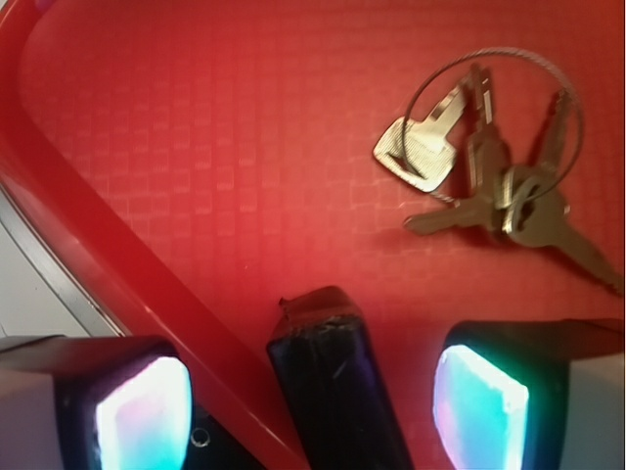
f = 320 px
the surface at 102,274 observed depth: 10 centimeters
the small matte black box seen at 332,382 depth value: 7 centimeters
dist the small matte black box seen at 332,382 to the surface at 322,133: 8 centimeters
